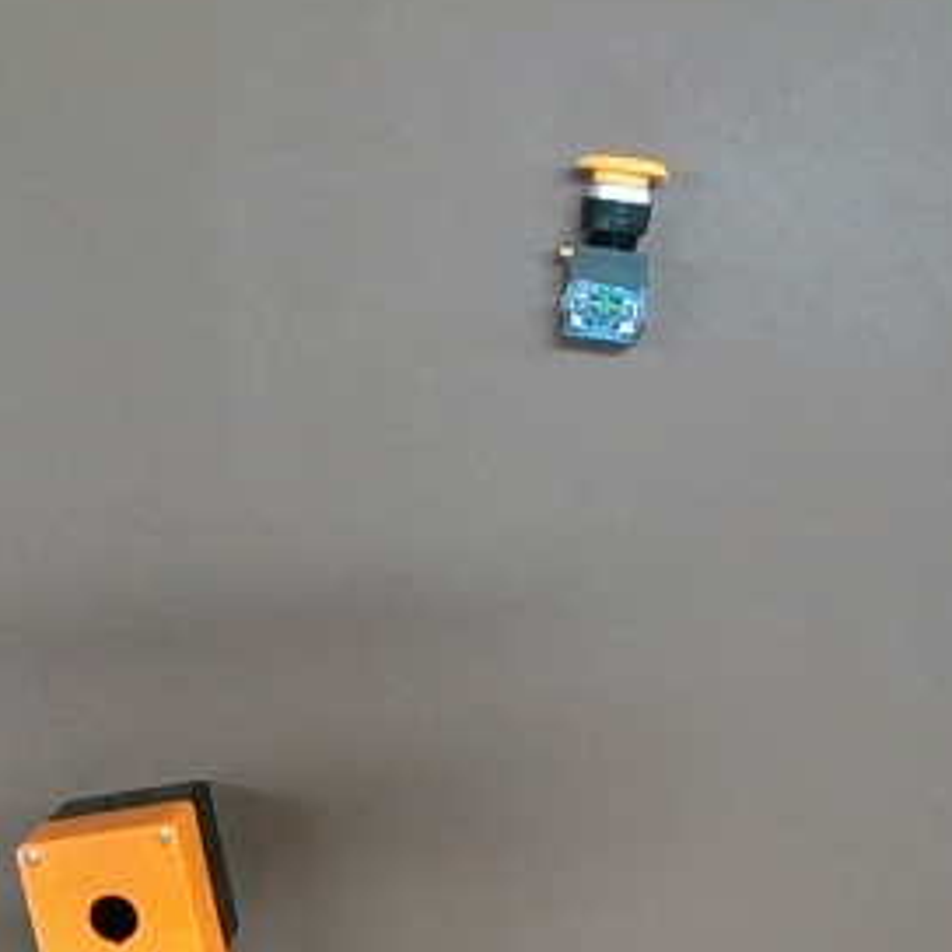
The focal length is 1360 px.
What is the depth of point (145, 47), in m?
0.585
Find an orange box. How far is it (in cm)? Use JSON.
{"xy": [127, 887], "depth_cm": 58.2}
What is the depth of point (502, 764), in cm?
63.6
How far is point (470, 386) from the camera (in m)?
0.607
